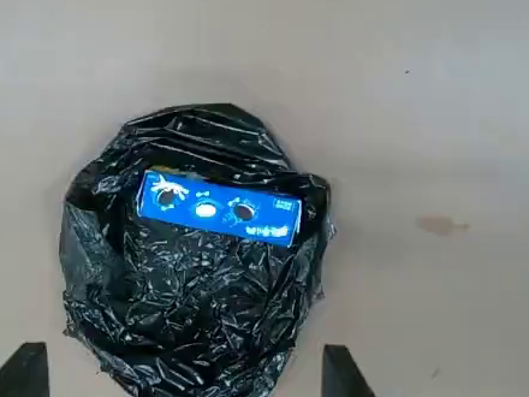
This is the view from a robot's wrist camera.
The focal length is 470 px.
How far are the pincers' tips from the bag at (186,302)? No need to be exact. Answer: 45 cm from the fingertips.
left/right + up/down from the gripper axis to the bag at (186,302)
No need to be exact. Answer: It's 3 cm to the left and 13 cm down in the gripper's frame.
